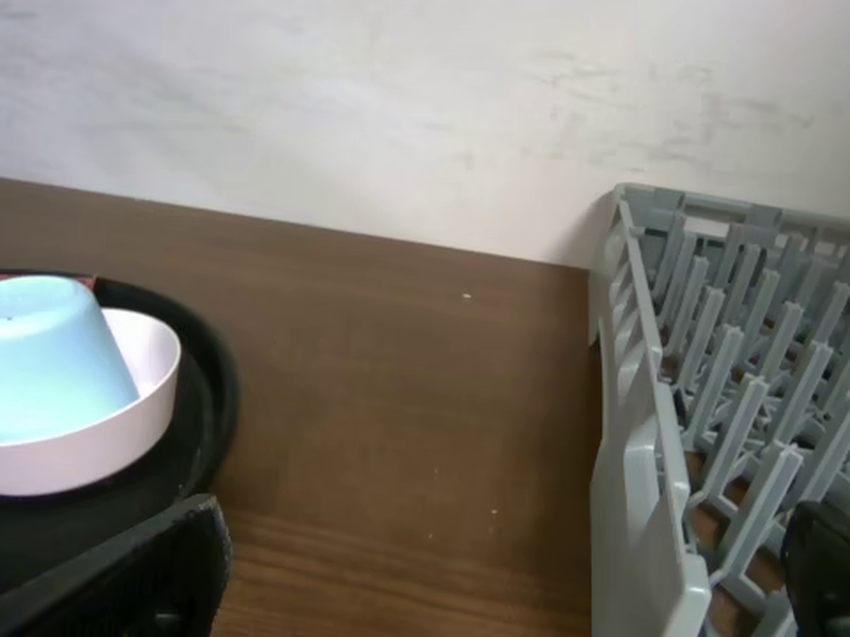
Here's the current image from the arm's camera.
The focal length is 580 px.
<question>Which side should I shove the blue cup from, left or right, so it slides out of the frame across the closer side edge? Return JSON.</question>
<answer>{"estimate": "right"}</answer>
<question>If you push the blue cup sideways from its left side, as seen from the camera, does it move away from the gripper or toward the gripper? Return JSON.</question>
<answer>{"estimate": "toward the gripper"}</answer>
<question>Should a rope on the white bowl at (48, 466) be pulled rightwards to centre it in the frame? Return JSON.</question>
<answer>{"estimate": "yes"}</answer>
